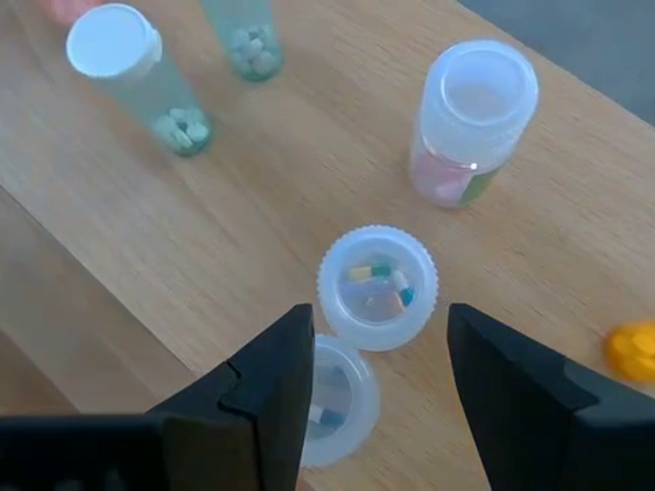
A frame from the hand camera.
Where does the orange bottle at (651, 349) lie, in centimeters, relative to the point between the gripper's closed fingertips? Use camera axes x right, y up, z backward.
9.4, -1.7, -4.0
